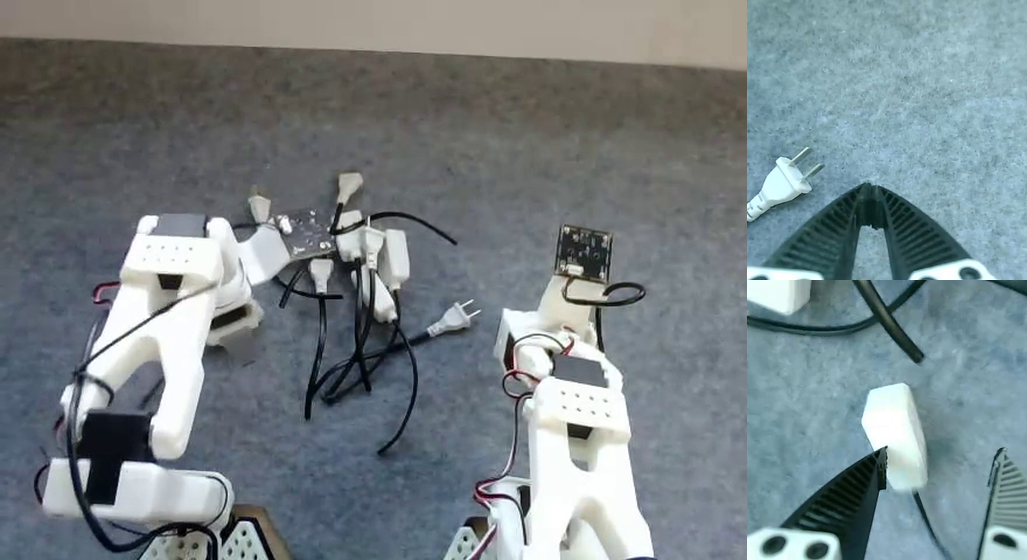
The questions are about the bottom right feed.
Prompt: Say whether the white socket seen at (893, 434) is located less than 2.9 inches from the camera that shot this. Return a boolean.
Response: False

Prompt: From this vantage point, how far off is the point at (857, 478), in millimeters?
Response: About 109 millimeters.

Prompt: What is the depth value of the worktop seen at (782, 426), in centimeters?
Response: About 17.7 centimeters.

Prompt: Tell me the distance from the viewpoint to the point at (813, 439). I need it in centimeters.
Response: About 17.7 centimeters.

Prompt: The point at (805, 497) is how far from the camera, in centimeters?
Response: About 19.6 centimeters.

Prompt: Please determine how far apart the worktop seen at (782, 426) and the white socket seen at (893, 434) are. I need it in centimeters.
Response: About 8.2 centimeters.

